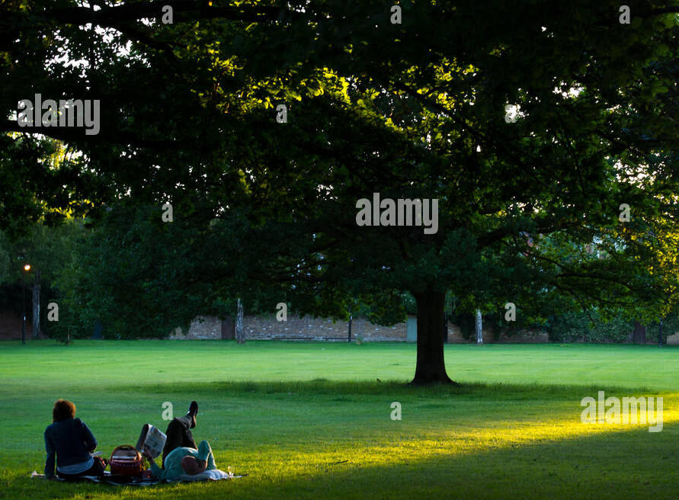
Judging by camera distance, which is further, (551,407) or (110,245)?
(110,245)

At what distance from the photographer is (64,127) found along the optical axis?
42.6ft

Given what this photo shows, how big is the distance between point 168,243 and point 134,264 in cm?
121

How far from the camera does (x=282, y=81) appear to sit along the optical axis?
12931mm

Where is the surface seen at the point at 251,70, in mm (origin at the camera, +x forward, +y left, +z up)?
(8415, 790, 1612)

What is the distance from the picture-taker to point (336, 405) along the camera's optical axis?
2692 centimetres

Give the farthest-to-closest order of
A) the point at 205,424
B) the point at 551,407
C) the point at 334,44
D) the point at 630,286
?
the point at 630,286, the point at 551,407, the point at 205,424, the point at 334,44

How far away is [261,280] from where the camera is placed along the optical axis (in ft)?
100

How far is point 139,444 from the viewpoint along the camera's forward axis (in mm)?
13065

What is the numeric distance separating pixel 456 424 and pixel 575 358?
126 ft

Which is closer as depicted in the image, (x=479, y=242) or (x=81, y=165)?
(x=81, y=165)

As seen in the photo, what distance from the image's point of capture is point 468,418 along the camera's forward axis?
72.7 feet

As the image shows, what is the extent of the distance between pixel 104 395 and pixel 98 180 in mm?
15506

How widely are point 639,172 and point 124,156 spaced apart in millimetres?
15695

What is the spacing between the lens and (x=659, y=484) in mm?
12176

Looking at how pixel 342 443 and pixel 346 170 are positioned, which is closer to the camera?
pixel 346 170

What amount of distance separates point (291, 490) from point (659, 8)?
7339 millimetres

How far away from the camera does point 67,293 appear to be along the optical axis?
36.5m

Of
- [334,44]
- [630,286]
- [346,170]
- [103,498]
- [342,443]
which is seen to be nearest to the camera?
[334,44]

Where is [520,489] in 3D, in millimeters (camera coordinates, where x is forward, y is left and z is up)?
(11881, -2329, -3092)

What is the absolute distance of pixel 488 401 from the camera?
2741cm

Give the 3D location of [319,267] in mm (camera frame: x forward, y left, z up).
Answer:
(32574, 683, -625)

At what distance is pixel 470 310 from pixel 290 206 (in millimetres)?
18017
